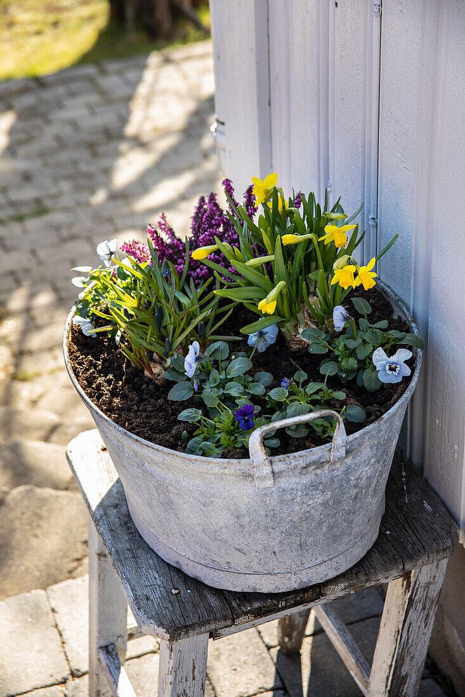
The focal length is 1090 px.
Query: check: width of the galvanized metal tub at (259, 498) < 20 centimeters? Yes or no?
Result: no
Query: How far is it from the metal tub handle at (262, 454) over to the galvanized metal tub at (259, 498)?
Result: ~7.2 centimeters
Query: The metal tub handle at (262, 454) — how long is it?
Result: ~10.6 centimeters
